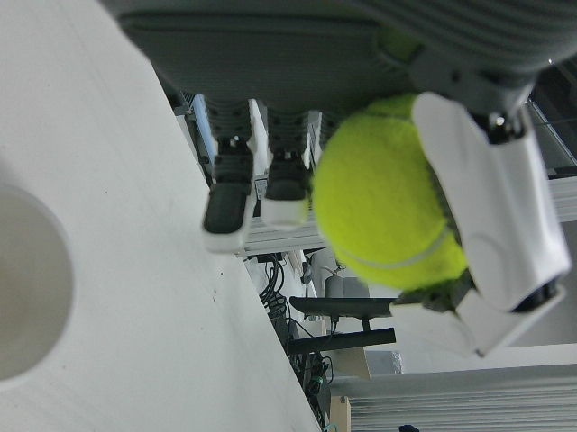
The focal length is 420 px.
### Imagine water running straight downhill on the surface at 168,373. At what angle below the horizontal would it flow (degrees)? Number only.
0

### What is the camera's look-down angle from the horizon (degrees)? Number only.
13

